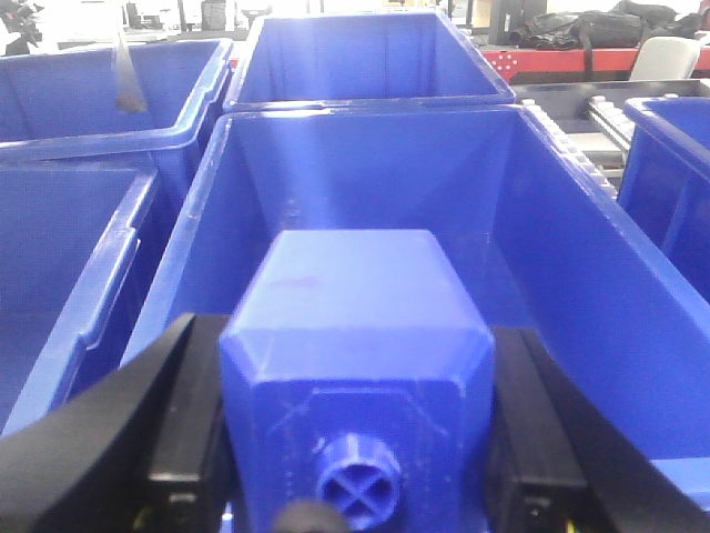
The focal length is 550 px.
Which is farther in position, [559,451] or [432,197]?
[432,197]

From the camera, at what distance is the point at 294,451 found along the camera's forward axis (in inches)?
3.09

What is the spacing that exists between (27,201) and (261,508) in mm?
532

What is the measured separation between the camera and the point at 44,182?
518 millimetres

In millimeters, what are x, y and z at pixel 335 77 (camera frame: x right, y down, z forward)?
(-12, -317, 1054)

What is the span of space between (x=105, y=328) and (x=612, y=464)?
35.7cm

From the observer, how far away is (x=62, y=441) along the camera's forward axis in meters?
0.07

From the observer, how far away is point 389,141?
63.3 cm

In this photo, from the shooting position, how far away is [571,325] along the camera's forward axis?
0.49 meters

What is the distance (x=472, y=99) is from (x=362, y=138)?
138 millimetres

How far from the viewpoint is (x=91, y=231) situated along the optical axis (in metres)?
0.54

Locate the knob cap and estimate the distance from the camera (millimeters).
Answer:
(357,481), 78 millimeters

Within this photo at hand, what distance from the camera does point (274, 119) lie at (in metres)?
0.62

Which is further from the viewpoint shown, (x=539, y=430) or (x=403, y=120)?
(x=403, y=120)

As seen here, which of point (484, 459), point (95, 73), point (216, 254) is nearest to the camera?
point (484, 459)

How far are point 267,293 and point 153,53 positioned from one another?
814 millimetres

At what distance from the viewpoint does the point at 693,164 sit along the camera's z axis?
1.672 feet

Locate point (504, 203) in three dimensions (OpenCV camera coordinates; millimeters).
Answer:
(193, -46, 654)

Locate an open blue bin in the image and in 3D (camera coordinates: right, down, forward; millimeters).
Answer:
[555,255], at (201, 13, 519)
